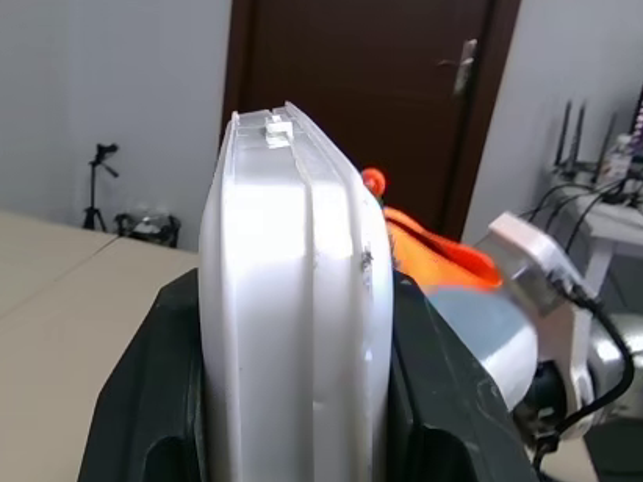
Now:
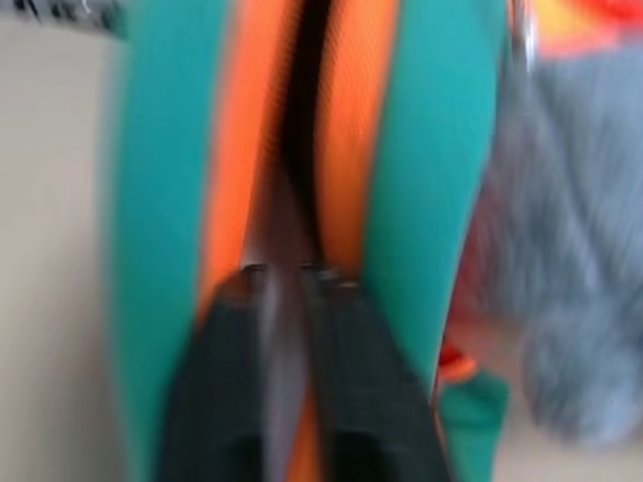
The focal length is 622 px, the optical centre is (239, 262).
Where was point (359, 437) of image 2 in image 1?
on the gripper
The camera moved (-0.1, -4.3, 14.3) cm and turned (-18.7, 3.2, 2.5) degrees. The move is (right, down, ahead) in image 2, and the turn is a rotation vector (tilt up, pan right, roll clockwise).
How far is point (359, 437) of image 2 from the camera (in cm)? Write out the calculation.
Match in image 1: it moves with the camera, so can't triangulate
Depth ≈ 7.8 cm
